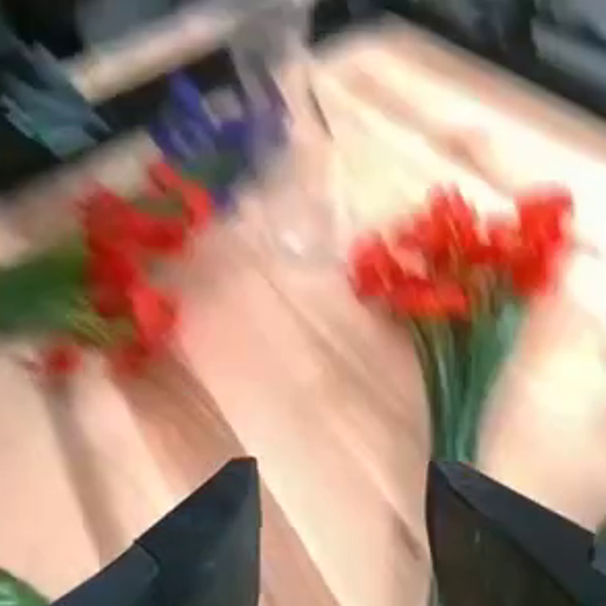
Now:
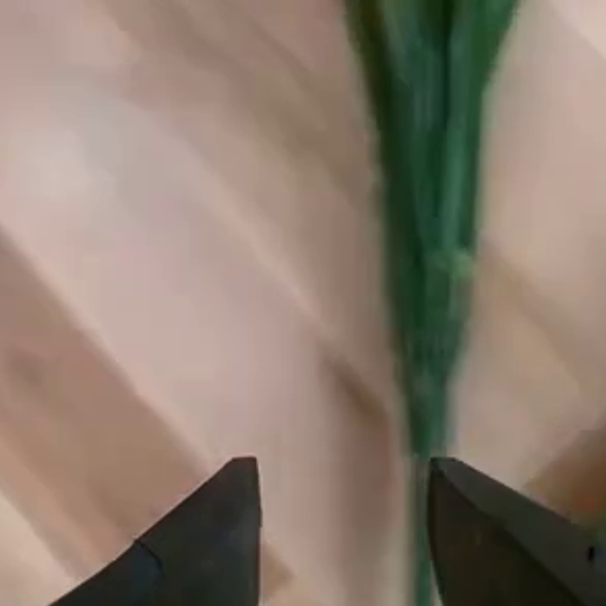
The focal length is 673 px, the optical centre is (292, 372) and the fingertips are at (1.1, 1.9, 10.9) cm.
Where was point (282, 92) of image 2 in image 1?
[389, 402]
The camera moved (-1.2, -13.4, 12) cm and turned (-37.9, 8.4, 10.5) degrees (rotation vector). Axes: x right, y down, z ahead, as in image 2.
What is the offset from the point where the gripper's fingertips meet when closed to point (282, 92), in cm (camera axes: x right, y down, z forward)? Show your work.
Same point in image 1: (389, 402)
Lens distortion: small
Without the rotation = (389, 402) rotated by (37.9, -8.4, -10.5) degrees = (253, -115)
Parallax in y = -115 - 92 = -207 px
Pixels from centre = -115 - 372 = -487 px
Depth = (focal length · move down - pixels from centre · move ahead) / parallax = (673 · (-13.4) - (-487) · 12) / (-207) = (-9018.2 - (-5844)) / (-207) = -3174.2 / (-207) = 15.3 cm
Right of the camera = (x - centre x) · depth / focal length = (282 - 292) · 15.3 / 673 = -0.2 cm
Down from the camera = (y - centre y) · depth / focal length = (92 - 372) · 15.3 / 673 = -6.4 cm
From the fingertips = (right, down, depth) - fingertips = (-0.2, -6.4, 15.3) - (1.1, 1.9, 10.9) = (-1.3, -8.3, 4.4) cm
Between the fingers? no
